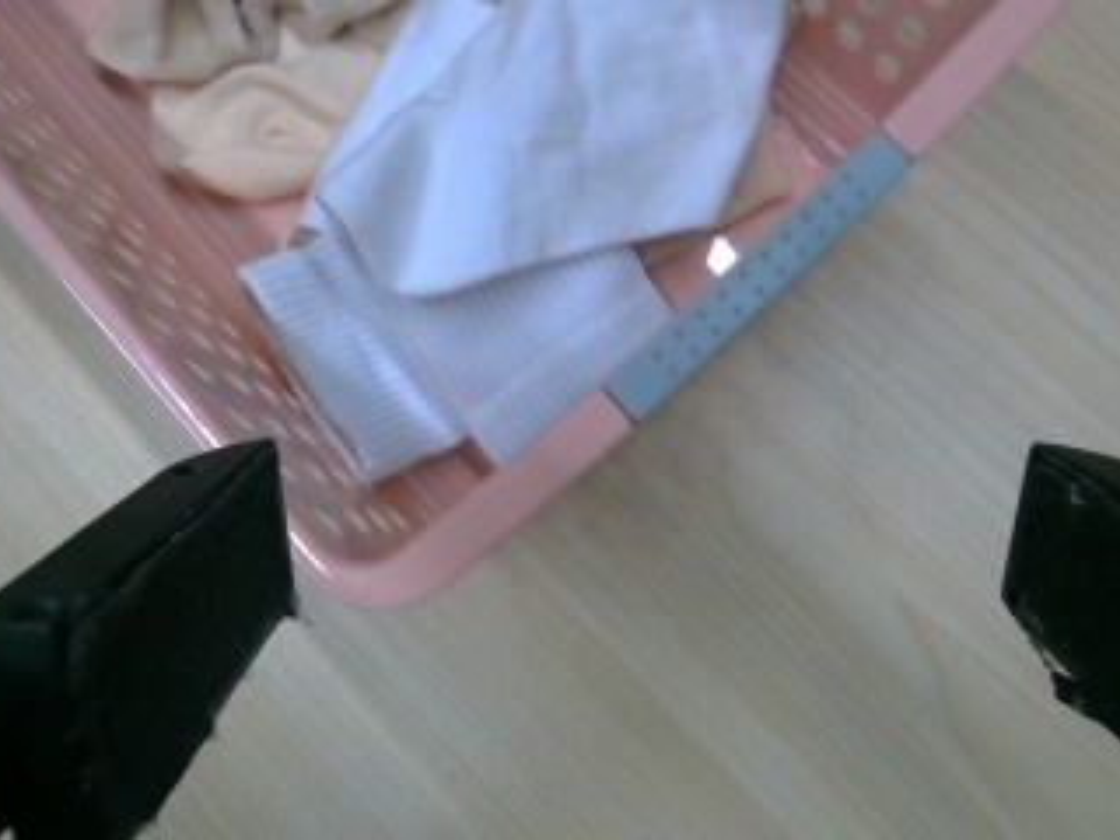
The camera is 0.23 meters above the table.
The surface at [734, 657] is 0.00 meters above the table.
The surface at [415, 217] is 0.03 meters above the table.
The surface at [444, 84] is 0.03 meters above the table.
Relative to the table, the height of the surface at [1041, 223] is 0.00 meters.
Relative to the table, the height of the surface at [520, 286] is 0.02 meters.
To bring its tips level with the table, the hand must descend 0.12 meters.
